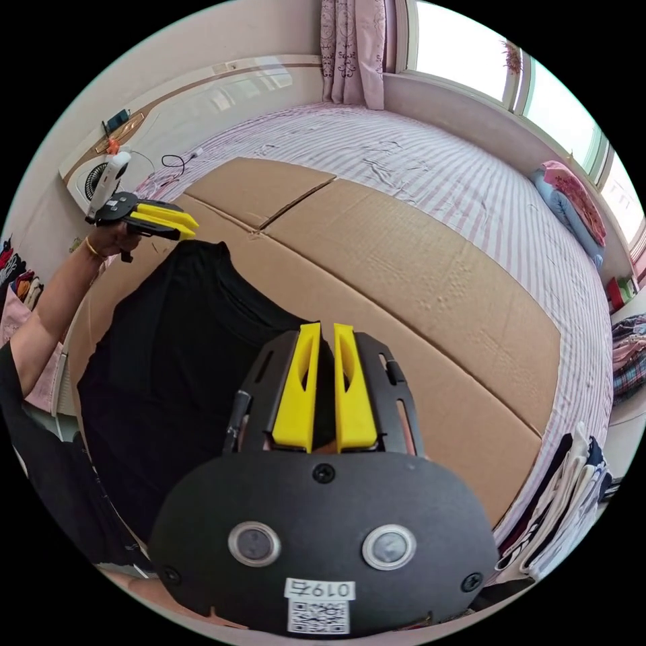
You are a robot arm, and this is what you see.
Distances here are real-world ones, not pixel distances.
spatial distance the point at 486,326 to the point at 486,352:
5.2 centimeters.
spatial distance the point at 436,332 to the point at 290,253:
30.4 centimeters.
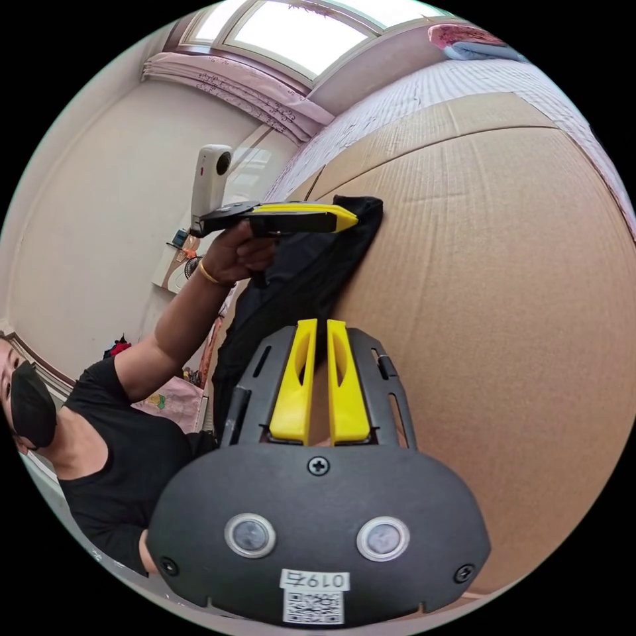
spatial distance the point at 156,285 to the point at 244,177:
148.4 centimeters.
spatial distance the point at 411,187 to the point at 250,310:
55.4 centimeters.
